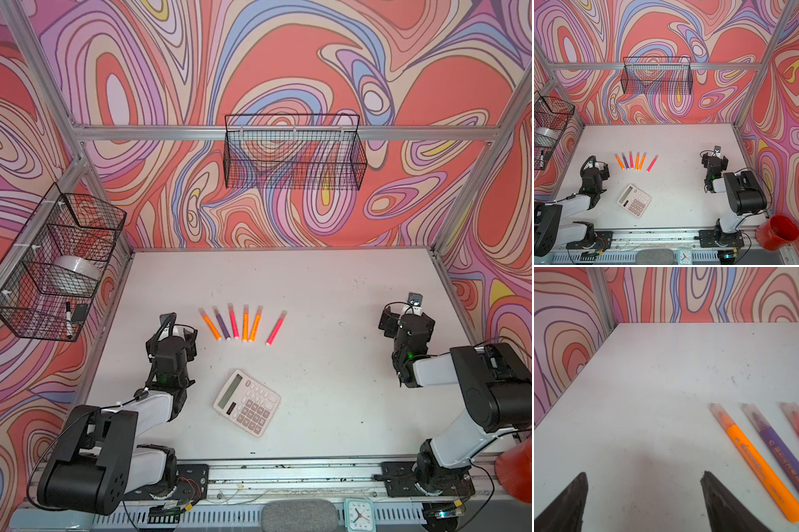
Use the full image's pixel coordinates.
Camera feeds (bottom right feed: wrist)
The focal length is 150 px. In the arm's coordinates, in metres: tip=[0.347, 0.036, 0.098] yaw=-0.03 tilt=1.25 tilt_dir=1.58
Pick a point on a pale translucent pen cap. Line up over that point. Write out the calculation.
Pale translucent pen cap: pixel (721, 414)
Where the gripper would land: (653, 511)
Offset right in the image ≈ 0.100 m
Offset up in the image ≈ 0.098 m
Image right, in the arm's axes = (cos(yaw), sin(yaw)) = (cos(-0.03), sin(-0.03)) = (1.000, -0.030)
Image up, in the arm's axes = (-sin(yaw), cos(yaw)) = (0.030, 1.000)
Move = offset right · image right + offset up · image up = 0.100 · (1.000, -0.030) + 0.098 · (0.030, 1.000) = (0.103, 0.095) m
Goal = tip + move = (0.347, 0.036) + (0.103, 0.095) = (0.450, 0.131) m
Length of the move = √(0.103² + 0.095²) = 0.140 m
Lined up before the move (within 0.02 m)? 0.140 ≥ 0.02, so no
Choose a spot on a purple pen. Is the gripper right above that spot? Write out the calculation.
Purple pen: pixel (798, 473)
Where the gripper would land: (653, 511)
Offset right in the image ≈ 0.149 m
Offset up in the image ≈ 0.022 m
Image right, in the arm's axes = (cos(yaw), sin(yaw)) = (cos(-0.03), sin(-0.03)) = (1.000, -0.030)
Image up, in the arm's axes = (-sin(yaw), cos(yaw)) = (0.030, 1.000)
Move = offset right · image right + offset up · image up = 0.149 · (1.000, -0.030) + 0.022 · (0.030, 1.000) = (0.150, 0.018) m
Goal = tip + move = (0.347, 0.036) + (0.150, 0.018) = (0.497, 0.054) m
Length of the move = √(0.150² + 0.018²) = 0.151 m
Lined up (within 0.02 m)? 0.151 ≥ 0.02, so no
